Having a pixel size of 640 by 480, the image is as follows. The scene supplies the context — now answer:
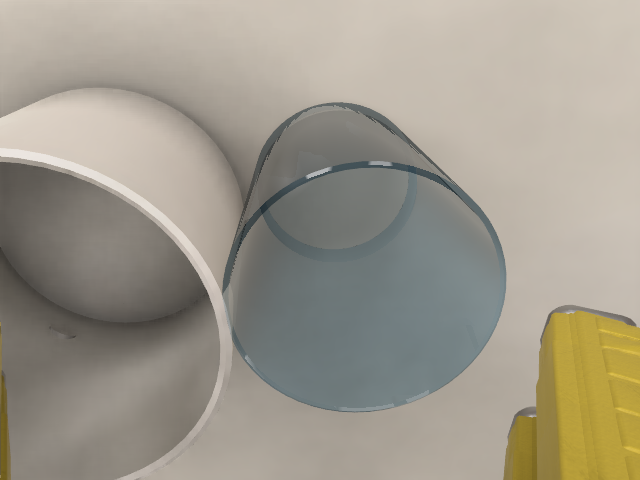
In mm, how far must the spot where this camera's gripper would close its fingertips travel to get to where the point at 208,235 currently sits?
35

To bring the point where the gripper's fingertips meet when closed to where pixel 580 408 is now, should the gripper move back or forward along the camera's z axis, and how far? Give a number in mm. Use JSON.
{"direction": "back", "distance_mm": 39}

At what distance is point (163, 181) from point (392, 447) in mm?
191

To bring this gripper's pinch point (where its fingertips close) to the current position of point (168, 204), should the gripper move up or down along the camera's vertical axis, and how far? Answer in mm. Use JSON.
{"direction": "up", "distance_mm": 36}

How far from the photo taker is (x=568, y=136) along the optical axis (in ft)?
0.747

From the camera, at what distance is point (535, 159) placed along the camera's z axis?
0.231 m

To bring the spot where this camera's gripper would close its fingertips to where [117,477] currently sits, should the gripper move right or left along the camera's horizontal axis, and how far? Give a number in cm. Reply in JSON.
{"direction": "left", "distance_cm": 4.6}

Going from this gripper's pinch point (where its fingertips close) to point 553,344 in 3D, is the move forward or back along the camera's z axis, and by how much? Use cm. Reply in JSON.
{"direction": "back", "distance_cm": 2.0}

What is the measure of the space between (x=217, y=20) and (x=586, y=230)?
165mm

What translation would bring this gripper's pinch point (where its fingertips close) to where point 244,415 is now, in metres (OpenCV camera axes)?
(-0.024, 0.052, 0.128)

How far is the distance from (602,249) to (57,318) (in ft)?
0.723

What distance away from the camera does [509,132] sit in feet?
0.740

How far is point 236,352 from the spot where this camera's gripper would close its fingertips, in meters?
0.119

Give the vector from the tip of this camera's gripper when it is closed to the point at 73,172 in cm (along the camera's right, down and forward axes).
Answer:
(-4.3, -4.2, -1.4)

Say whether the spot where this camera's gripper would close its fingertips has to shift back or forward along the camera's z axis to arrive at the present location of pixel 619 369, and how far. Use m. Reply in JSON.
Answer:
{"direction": "back", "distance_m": 0.029}

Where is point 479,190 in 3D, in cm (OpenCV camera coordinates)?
(6.2, -1.9, 23.4)

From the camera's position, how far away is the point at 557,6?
0.683ft

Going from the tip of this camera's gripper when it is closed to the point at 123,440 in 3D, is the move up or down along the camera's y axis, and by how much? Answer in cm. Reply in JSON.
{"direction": "down", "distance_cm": 3.3}

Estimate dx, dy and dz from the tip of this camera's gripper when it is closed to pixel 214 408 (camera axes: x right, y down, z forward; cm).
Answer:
(-1.7, 1.7, 1.3)

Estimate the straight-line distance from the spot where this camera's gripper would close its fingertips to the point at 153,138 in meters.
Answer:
0.072
